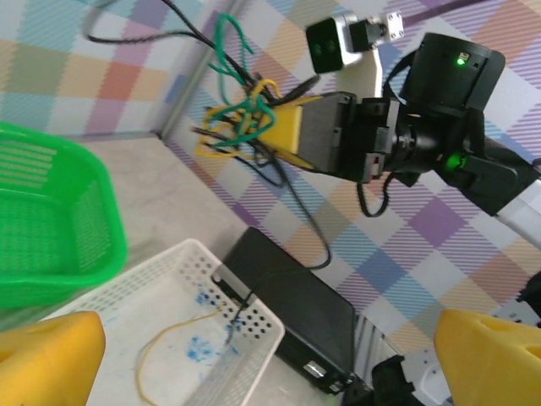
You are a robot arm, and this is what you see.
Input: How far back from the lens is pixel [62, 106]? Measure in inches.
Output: 25.0 inches
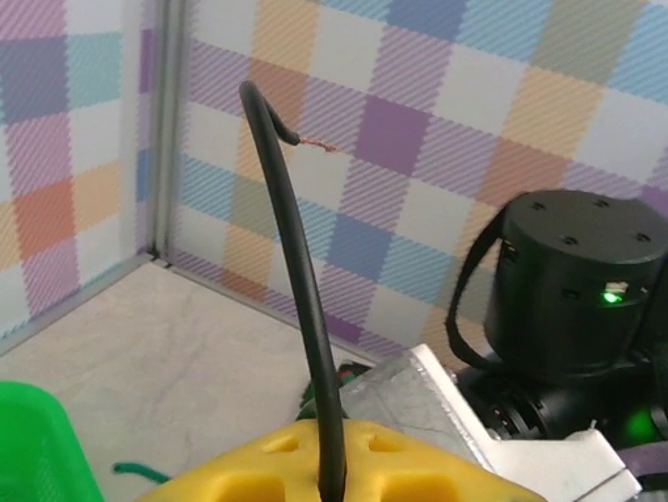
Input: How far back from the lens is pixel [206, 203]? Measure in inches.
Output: 33.0 inches
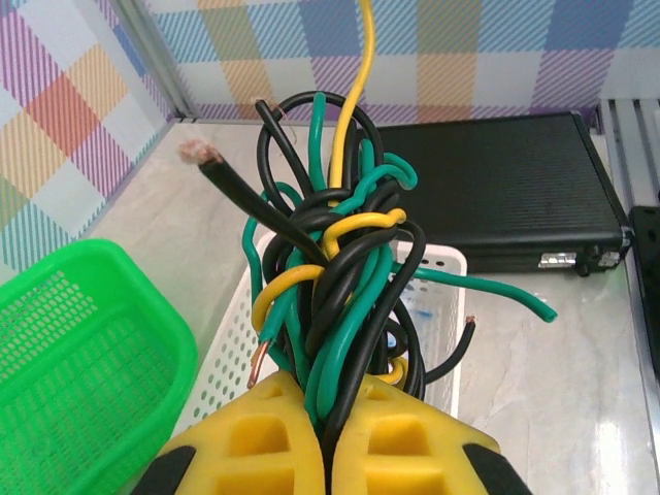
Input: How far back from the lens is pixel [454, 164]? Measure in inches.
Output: 18.4 inches
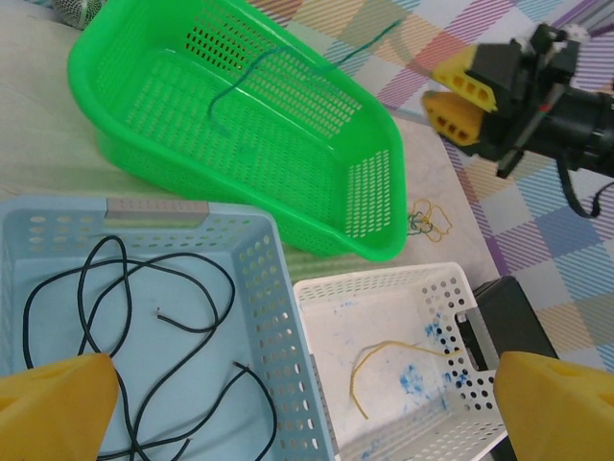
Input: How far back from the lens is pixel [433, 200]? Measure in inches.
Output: 28.1 inches
